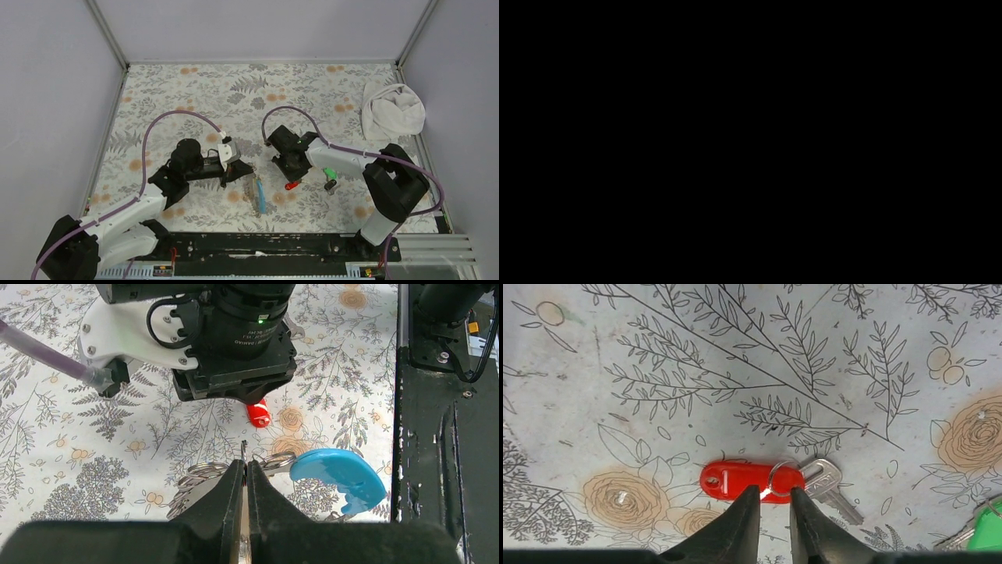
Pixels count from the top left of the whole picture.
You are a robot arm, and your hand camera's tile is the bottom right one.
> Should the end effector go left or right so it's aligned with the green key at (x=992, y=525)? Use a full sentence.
The green key at (x=992, y=525) is positioned to the gripper's right.
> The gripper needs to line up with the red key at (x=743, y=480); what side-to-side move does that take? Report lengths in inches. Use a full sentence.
Compared with the fingertips, the red key at (x=743, y=480) sits off to the side by 0.6 in to the left.
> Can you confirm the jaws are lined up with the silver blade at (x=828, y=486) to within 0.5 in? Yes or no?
no
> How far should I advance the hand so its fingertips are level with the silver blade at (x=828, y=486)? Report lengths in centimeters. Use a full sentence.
The gripper's remaining advance to be level with the silver blade at (x=828, y=486) is 1.2 cm.
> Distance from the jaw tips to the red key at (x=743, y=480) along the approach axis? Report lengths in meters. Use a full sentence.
Along the gripper's pointing direction, the red key at (x=743, y=480) lies ahead of the fingertips by 0.008 m.
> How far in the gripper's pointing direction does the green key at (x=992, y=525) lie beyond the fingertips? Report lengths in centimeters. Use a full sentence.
The approach depth from the fingertips to the green key at (x=992, y=525) is about 0.6 cm.
